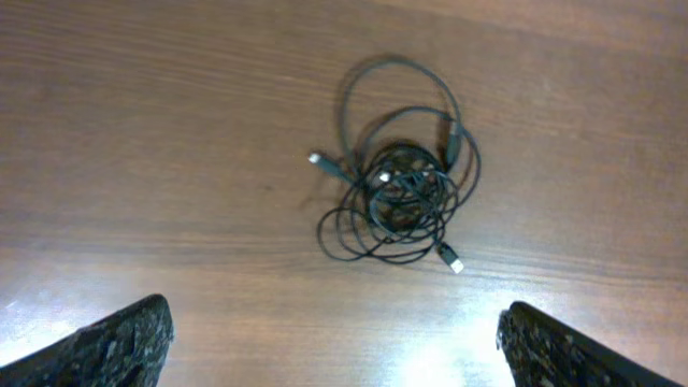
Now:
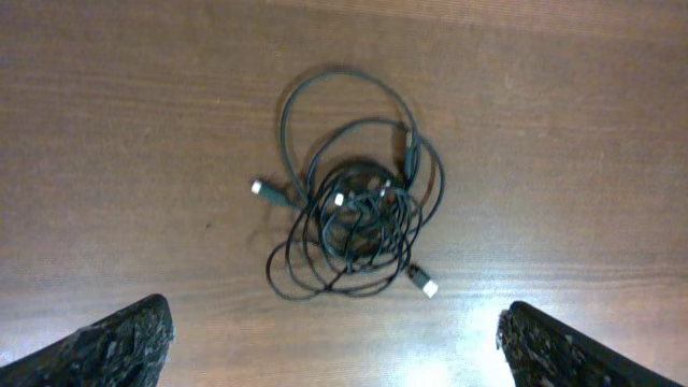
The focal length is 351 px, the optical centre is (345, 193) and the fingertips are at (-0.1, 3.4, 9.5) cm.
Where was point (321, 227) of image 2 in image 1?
[368, 199]
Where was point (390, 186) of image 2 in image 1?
[432, 168]
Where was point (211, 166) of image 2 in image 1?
[276, 135]
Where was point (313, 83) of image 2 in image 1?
[373, 70]
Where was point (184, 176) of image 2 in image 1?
[252, 142]
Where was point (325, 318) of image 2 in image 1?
[361, 282]
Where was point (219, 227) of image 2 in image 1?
[277, 191]
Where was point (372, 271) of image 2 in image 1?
[409, 243]
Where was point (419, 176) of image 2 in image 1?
[458, 163]
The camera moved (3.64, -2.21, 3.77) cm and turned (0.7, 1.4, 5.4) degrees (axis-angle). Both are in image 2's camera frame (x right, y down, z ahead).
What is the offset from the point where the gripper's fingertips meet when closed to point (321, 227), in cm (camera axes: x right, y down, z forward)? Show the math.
Same point in image 1: (368, 199)
Lens distortion: small
With the camera's turn undone = (368, 199) rotated by (-0.7, -1.4, -5.4) degrees = (360, 201)
Disparity in x = 360 - 321 = 39 px
Pixels from centre = 360 - 345 = 15 px
Depth = (focal length * move right - pixels from centre * move ahead) / disparity = (351 * 3.64 - 15 * 3.77) / 39 = (1277.64 - 56.55) / 39 = 1221.09 / 39 = 31.3 cm
Right of the camera = (x - centre x) * depth / focal length = (321 - 345) * 31.3 / 351 = -2.1 cm
Down from the camera = (y - centre y) * depth / focal length = (227 - 193) * 31.3 / 351 = 3.0 cm
Offset = (right, down, depth) - fingertips = (-2.1, 3.0, 31.3) - (-0.1, 3.4, 9.5) = (-2.0, -0.4, 21.8) cm
Between the fingers? no
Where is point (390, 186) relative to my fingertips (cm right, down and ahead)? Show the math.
Same point in image 1: (432, 168)
Lens distortion: small
With the camera's turn undone = (432, 168) rotated by (-0.7, -1.4, -5.4) degrees = (420, 165)
Disparity in x = 420 - 390 = 30 px
Pixels from centre = 420 - 345 = 75 px
Depth = (focal length * move right - pixels from centre * move ahead) / disparity = (351 * 3.64 - 75 * 3.77) / 30 = (1277.64 - 282.75) / 30 = 994.89 / 30 = 33.2 cm
Right of the camera = (x - centre x) * depth / focal length = (390 - 345) * 33.2 / 351 = 4.3 cm
Down from the camera = (y - centre y) * depth / focal length = (186 - 193) * 33.2 / 351 = -0.7 cm
Offset = (right, down, depth) - fingertips = (4.3, -0.7, 33.2) - (-0.1, 3.4, 9.5) = (4.4, -4.1, 23.7) cm
Between the fingers? no
